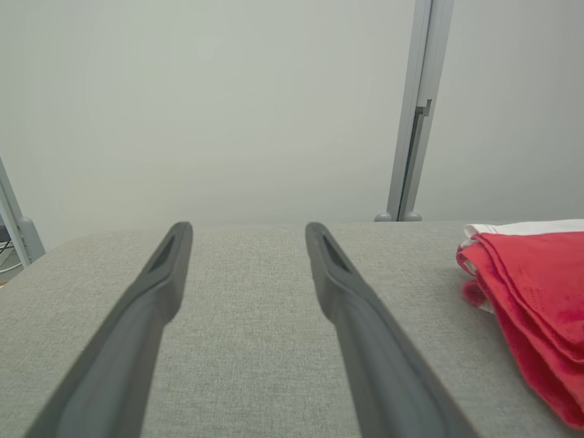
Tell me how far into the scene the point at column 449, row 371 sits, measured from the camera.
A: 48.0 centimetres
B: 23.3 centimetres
B
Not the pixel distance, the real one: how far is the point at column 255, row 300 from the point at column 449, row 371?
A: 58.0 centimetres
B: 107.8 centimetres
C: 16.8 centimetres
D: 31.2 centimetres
C
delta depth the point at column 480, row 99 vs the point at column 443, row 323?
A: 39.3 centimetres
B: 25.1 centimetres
A
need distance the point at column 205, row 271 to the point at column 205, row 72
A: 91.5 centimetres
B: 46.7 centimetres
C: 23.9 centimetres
B
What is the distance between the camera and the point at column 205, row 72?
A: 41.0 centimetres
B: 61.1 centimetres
B
